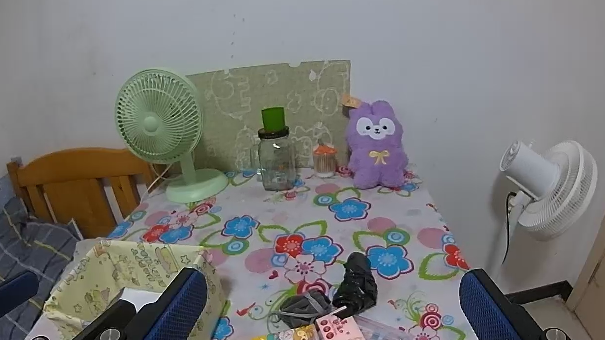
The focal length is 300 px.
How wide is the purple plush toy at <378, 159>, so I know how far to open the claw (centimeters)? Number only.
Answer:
12.3
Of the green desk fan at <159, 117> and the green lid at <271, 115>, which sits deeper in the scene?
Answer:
green lid
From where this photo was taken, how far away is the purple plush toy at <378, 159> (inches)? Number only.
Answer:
26.5
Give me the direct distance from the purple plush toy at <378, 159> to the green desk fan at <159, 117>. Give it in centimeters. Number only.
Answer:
48.3
